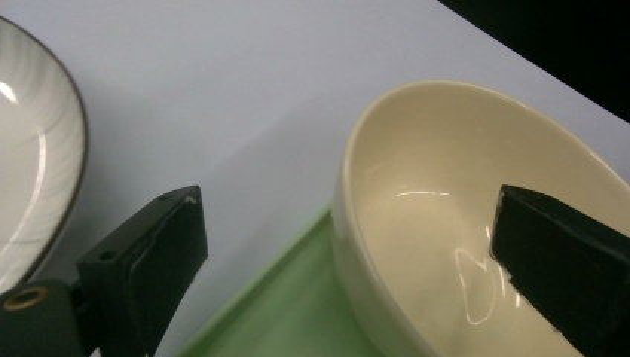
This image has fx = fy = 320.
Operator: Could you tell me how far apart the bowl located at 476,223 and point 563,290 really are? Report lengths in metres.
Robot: They're about 0.097 metres apart.
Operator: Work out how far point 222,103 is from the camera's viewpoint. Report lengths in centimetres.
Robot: It's 18.1 centimetres away.
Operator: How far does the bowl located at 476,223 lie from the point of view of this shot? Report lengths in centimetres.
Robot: It's roughly 16.5 centimetres from the lens.
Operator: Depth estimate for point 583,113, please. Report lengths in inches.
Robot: Close to 11.3 inches.
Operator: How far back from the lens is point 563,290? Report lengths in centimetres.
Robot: Its depth is about 7.2 centimetres.
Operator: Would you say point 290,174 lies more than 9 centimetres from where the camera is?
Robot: yes
